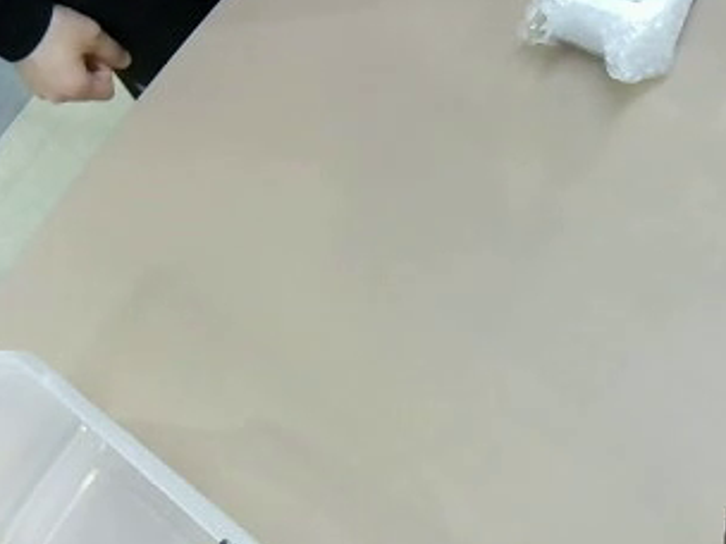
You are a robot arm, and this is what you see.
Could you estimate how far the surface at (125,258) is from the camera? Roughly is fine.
about 56cm
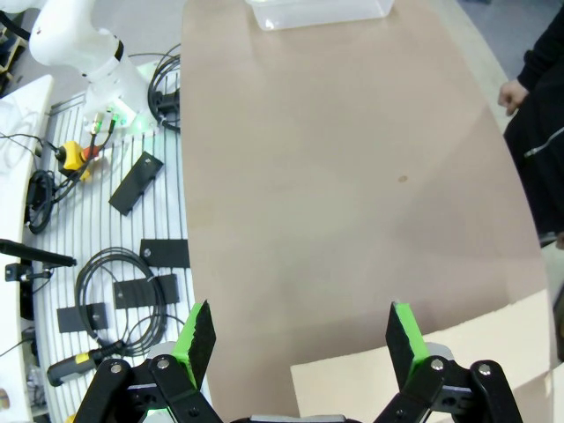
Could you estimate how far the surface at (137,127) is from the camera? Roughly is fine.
about 72cm
